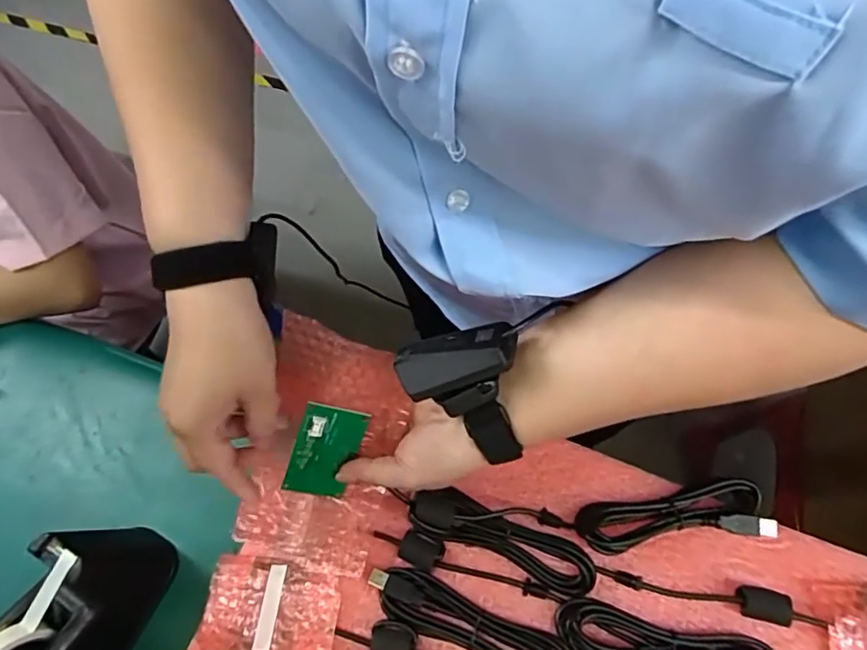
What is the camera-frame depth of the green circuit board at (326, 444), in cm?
39.3
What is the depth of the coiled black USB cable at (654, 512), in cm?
43.1
